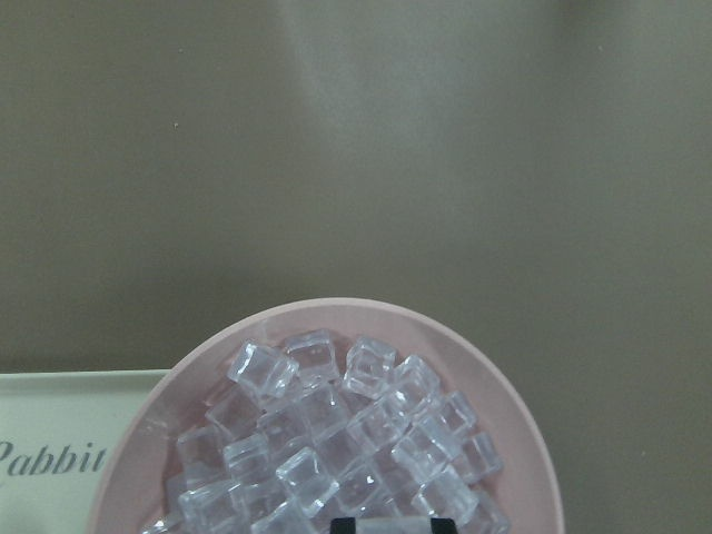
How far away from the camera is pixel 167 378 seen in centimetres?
21.1

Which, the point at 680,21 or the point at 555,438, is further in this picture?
the point at 680,21

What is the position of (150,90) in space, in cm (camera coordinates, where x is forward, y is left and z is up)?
(34.9, 13.9, 12.1)

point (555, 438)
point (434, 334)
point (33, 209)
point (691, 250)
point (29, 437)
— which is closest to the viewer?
point (434, 334)

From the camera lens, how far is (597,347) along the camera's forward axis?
371 millimetres

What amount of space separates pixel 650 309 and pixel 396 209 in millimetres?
207

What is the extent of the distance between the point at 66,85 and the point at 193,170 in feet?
0.326

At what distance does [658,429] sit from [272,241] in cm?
30.0

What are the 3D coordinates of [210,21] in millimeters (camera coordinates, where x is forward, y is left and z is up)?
(372, 105, 179)

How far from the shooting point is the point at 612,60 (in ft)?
1.466

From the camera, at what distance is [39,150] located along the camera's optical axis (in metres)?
0.323

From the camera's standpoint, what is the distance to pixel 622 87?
17.36 inches

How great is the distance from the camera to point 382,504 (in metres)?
0.258

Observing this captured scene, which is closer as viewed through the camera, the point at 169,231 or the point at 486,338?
the point at 169,231

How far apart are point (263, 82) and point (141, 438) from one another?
0.257m

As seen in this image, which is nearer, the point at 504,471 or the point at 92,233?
the point at 504,471

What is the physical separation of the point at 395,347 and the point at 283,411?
0.215ft

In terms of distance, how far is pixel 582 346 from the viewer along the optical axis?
369mm

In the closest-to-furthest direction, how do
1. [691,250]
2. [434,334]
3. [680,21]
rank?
[434,334], [691,250], [680,21]

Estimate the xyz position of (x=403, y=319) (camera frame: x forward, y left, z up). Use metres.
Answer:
(0.243, -0.022, -0.023)

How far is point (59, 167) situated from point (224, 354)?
18.5 centimetres

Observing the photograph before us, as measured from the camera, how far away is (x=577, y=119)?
42.2 centimetres

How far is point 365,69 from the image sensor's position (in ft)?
1.280
